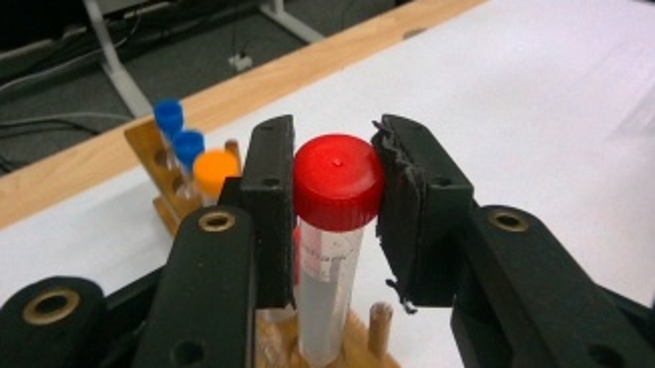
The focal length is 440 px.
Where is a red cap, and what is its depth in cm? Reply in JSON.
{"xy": [338, 188], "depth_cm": 8.7}
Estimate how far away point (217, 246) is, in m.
0.07
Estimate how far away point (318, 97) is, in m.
0.46
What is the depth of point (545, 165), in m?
0.36
